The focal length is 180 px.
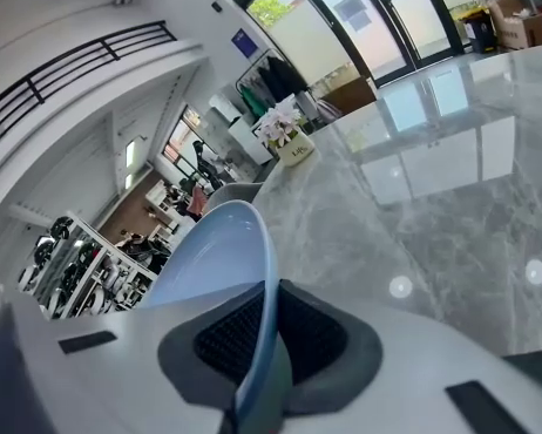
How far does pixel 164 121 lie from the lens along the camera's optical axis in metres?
3.99

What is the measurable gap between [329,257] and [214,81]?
153.16 inches

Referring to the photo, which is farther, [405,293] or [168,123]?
[168,123]

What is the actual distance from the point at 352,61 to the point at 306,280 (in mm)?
3276

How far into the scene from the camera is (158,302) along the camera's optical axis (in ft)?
0.66

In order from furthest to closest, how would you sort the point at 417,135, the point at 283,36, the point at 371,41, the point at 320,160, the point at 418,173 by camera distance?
the point at 283,36, the point at 371,41, the point at 320,160, the point at 417,135, the point at 418,173

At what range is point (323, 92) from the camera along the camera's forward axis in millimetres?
2534

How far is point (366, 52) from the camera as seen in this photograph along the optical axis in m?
1.81

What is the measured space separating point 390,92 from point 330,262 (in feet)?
9.55

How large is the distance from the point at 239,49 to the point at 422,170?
3429 mm

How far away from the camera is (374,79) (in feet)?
6.78

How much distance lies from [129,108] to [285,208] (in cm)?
370.7

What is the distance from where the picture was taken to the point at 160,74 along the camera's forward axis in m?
1.87

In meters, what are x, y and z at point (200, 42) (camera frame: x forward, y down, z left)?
(2.226, -3.123, 1.351)

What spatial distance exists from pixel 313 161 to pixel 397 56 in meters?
3.04

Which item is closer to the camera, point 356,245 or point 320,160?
point 356,245

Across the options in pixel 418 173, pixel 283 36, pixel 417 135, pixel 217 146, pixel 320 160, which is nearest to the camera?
pixel 418 173

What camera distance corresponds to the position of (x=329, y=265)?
0.850 feet

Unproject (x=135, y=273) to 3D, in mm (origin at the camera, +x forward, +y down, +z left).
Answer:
(1712, 671, 1510)

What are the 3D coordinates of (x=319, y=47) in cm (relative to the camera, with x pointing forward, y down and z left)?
(200.4, -265.3, -75.9)

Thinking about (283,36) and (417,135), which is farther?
(283,36)

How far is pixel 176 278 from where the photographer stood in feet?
0.71

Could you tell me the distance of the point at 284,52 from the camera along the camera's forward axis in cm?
224.1
